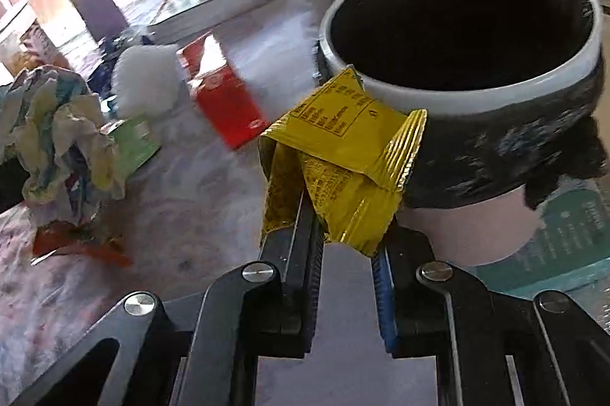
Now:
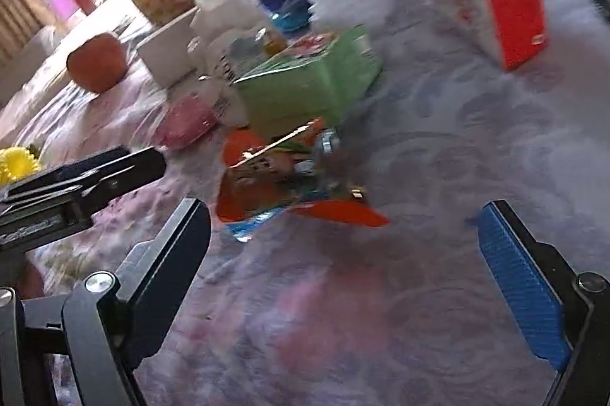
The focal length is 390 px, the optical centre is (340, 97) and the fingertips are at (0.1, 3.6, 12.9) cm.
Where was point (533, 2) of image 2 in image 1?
[240, 98]
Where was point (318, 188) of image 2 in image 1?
[93, 237]
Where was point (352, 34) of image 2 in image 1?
[132, 123]
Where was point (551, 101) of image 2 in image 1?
[251, 176]
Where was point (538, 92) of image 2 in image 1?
[245, 168]
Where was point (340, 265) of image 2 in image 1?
[112, 294]
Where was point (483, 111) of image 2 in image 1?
[212, 182]
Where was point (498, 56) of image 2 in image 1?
[224, 140]
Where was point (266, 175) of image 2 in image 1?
[62, 226]
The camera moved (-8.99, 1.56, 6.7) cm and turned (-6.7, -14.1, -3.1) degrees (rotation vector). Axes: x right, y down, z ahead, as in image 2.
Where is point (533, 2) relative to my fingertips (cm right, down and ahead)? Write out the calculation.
In image 1: (240, 98)
Lens distortion: too large to triangulate
Depth by eye ≈ 16.0 cm
Right of the camera ≈ 8.9 cm
Down from the camera ≈ -4.4 cm
From the fingertips = (right, down, depth) − fingertips = (8.9, -4.4, 16.0) − (0.1, 3.6, 12.9) = (8.8, -8.0, 3.1) cm
Between the fingers? no
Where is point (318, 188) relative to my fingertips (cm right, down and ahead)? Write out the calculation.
In image 1: (93, 237)
Lens distortion: too large to triangulate
Depth by eye ≈ 14.3 cm
Right of the camera = (x − centre x) × depth / focal length = (318 − 340) × 14.3 / 390 = -0.8 cm
Down from the camera = (y − centre y) × depth / focal length = (188 − 97) × 14.3 / 390 = 3.3 cm
From the fingertips = (right, down, depth) − fingertips = (-0.8, 3.3, 14.3) − (0.1, 3.6, 12.9) = (-0.9, -0.3, 1.4) cm
Between the fingers? maybe
